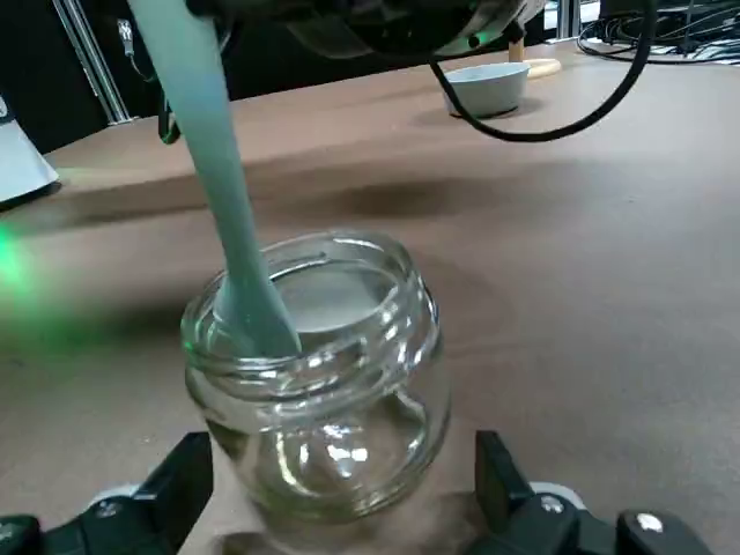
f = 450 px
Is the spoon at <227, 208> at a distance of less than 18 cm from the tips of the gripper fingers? Yes.
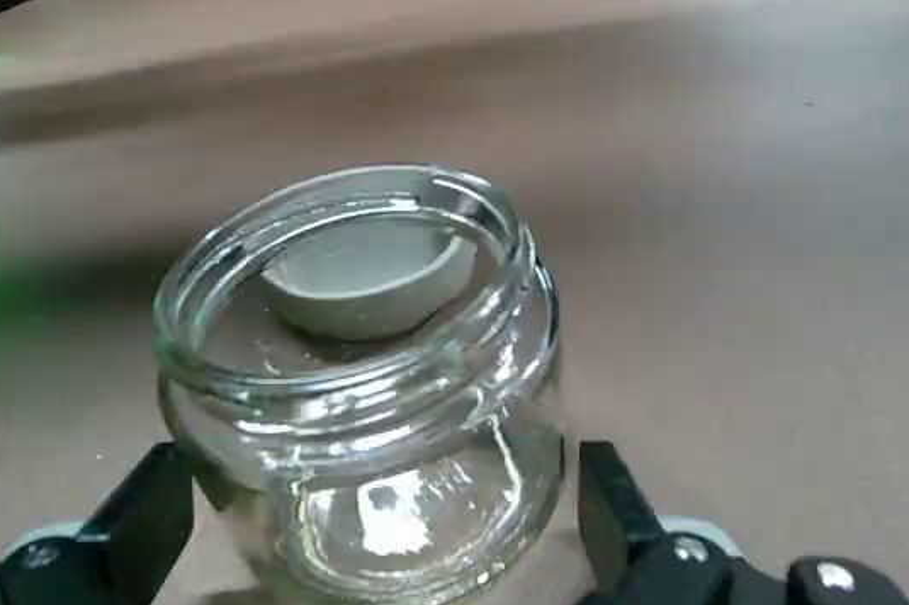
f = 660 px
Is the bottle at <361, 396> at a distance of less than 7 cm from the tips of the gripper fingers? Yes.
